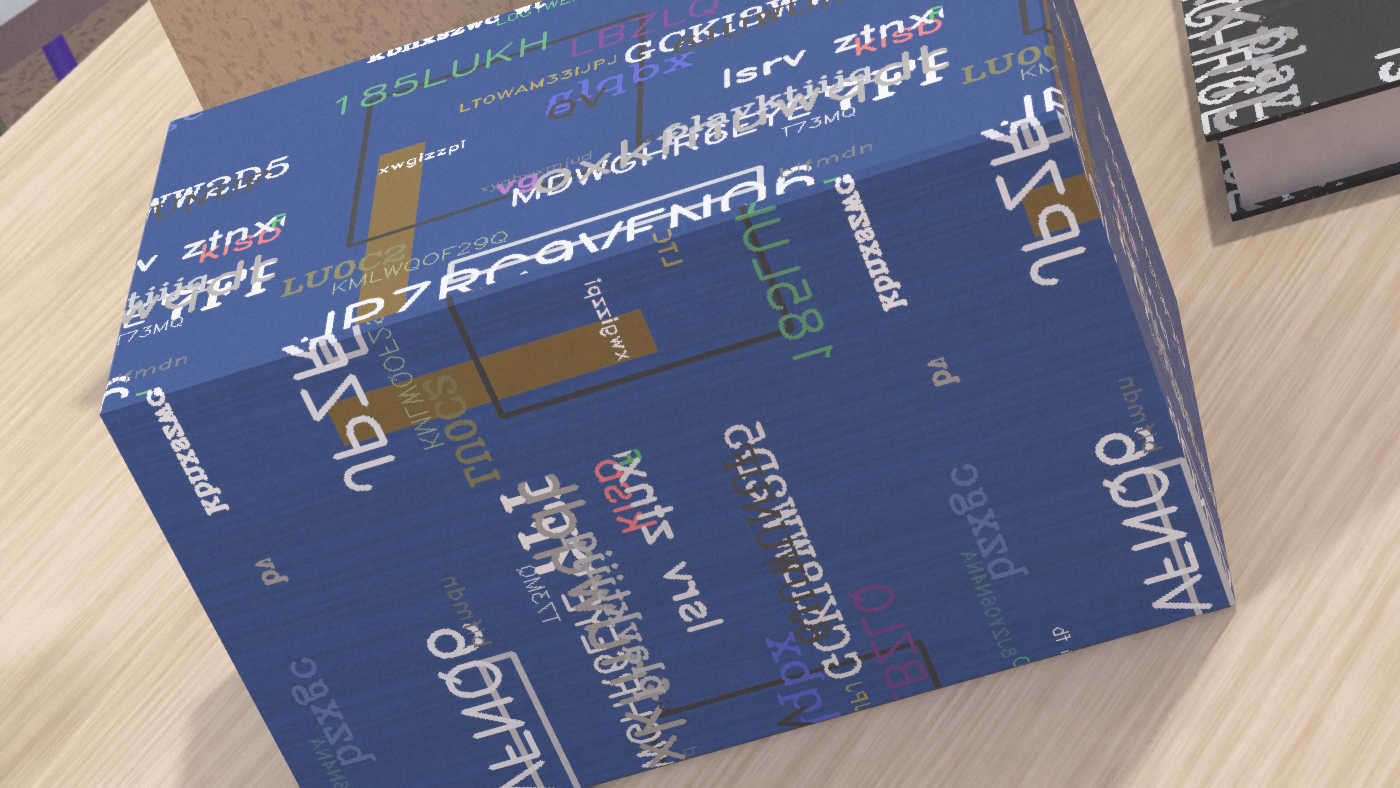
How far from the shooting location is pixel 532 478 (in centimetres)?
44.4

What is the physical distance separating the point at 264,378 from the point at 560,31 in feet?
0.22

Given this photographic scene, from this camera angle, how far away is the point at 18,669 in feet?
1.77

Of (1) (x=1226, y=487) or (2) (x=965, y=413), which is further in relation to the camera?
(1) (x=1226, y=487)

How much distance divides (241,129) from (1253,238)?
5.47 inches

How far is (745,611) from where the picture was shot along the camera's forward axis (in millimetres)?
455

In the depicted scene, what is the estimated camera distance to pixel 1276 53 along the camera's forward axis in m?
0.53

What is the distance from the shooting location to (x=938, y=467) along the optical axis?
44.3cm

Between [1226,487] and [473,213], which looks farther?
[1226,487]

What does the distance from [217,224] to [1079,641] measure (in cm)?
11.7

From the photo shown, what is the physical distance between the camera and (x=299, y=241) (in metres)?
0.46

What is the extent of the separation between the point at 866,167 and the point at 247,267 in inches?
3.16

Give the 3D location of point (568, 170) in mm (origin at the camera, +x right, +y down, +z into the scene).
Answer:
(-15, -26, 446)

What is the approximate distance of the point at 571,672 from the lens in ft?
1.51

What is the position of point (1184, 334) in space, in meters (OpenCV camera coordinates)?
(0.065, -0.008, 0.506)

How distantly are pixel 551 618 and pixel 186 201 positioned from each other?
71mm

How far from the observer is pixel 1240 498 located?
47.2 cm

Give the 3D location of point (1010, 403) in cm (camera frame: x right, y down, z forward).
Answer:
(3.6, 0.1, 43.8)

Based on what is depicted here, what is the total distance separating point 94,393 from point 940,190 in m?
0.21

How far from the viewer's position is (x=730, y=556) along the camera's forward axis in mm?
451
